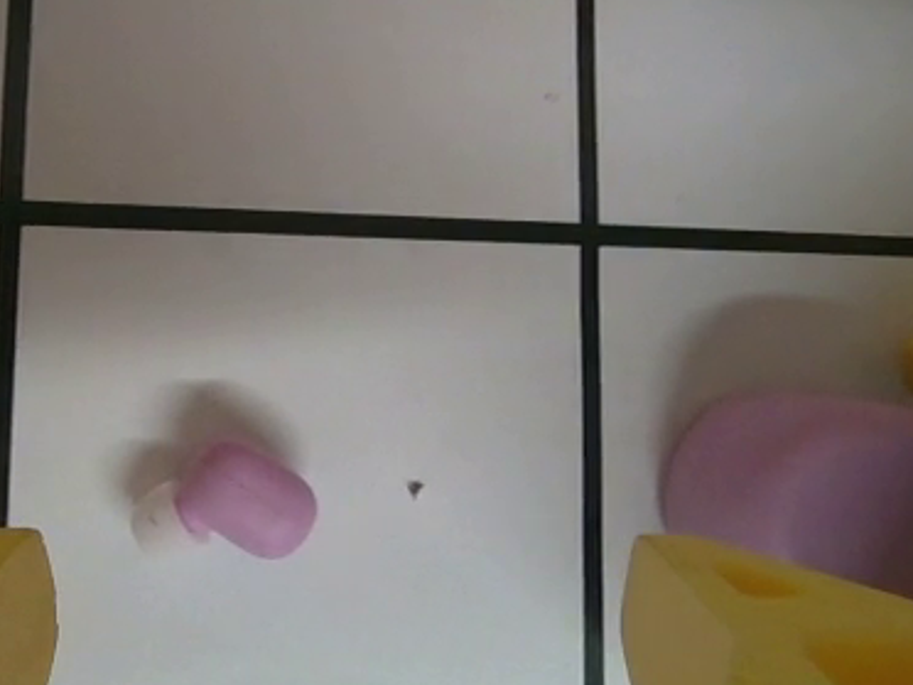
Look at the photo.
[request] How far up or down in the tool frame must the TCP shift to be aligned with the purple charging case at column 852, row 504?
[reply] Down by 32 millimeters.
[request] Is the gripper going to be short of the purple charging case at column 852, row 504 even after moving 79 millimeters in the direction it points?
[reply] No.
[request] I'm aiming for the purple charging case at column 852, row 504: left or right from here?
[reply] Right.
